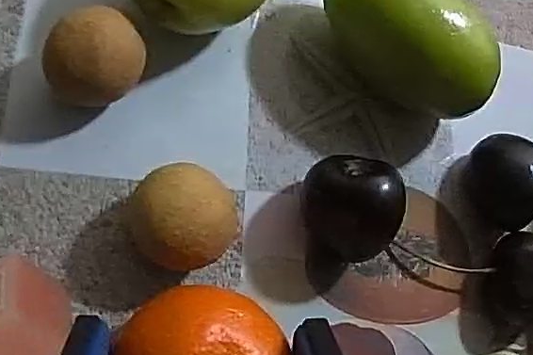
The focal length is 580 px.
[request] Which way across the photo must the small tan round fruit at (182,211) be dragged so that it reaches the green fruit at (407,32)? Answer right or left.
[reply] right
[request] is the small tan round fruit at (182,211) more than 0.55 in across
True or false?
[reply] true
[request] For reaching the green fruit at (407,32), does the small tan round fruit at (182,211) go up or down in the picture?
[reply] up
